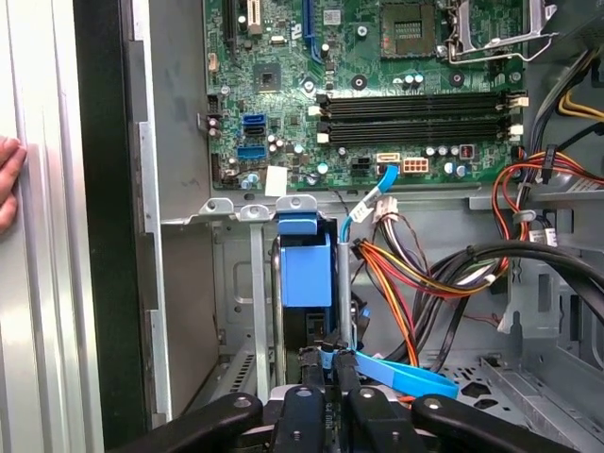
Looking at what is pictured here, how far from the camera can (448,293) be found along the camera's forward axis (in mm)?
241

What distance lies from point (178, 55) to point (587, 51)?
0.29m

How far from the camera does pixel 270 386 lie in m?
0.17

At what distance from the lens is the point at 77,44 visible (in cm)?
14.3

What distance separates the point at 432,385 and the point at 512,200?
0.20 metres

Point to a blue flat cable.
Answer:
(406,378)

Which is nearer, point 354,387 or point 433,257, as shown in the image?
point 354,387

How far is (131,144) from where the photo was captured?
148 mm

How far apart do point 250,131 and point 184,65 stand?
0.07 metres

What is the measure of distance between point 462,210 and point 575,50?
0.458 feet

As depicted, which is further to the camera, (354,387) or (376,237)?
(376,237)

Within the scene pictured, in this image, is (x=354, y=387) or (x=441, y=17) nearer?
(x=354, y=387)

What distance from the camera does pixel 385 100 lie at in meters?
0.29

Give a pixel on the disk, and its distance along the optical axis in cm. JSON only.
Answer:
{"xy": [307, 265], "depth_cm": 16.0}

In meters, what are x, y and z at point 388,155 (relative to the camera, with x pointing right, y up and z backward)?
(0.067, 0.058, -0.287)

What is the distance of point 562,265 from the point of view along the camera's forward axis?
21.2 cm

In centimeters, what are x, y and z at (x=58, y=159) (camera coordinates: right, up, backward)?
(-21.5, 6.3, -32.6)

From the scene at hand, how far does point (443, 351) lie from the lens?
301 millimetres

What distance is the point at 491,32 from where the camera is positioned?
0.28 metres
